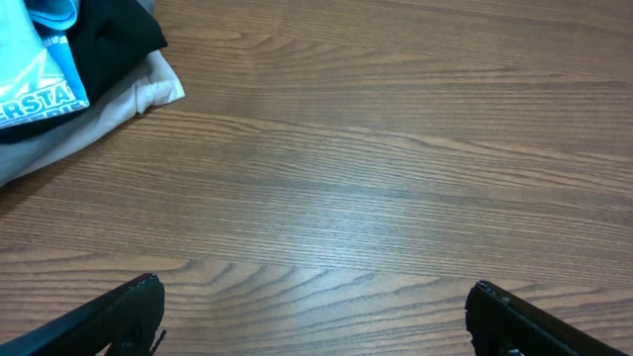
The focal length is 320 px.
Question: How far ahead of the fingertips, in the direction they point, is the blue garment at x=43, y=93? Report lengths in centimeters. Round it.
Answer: 16

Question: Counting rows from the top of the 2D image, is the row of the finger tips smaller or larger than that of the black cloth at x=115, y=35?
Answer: larger

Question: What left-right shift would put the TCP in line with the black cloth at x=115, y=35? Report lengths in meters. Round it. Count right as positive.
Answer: -0.17

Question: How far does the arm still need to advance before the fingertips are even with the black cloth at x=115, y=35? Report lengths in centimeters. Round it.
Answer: 22

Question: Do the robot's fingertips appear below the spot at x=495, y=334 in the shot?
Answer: no

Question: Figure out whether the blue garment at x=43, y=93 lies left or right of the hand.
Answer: left

